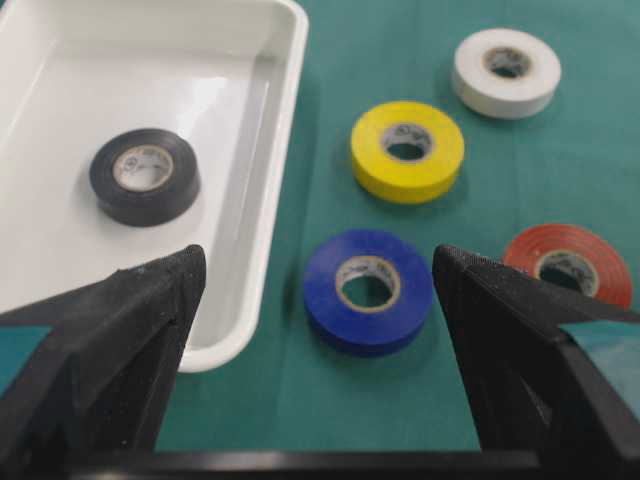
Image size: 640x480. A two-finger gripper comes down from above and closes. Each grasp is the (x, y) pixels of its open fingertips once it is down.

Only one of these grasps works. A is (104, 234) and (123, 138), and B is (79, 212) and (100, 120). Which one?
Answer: A

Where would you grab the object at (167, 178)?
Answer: [[80, 203], [214, 164]]

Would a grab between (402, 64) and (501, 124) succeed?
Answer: No

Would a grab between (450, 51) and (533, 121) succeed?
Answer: Yes

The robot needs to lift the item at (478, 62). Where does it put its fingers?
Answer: [[444, 62], [562, 95]]

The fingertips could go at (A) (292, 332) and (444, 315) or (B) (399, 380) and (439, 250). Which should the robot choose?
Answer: A

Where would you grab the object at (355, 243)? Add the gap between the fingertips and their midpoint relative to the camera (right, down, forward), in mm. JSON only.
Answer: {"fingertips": [[290, 282], [442, 309]], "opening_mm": 90, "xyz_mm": [32, 36, 375]}

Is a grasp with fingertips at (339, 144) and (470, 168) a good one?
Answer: Yes

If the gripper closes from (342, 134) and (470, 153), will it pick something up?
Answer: Yes

